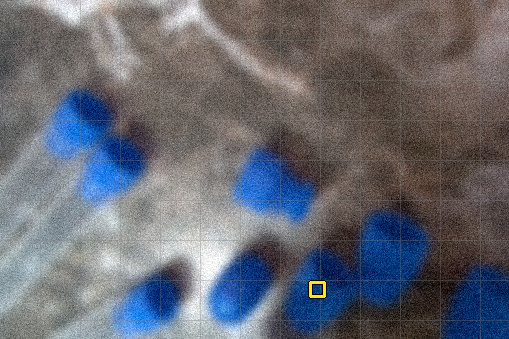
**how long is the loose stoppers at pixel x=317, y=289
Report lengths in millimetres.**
About 23 millimeters

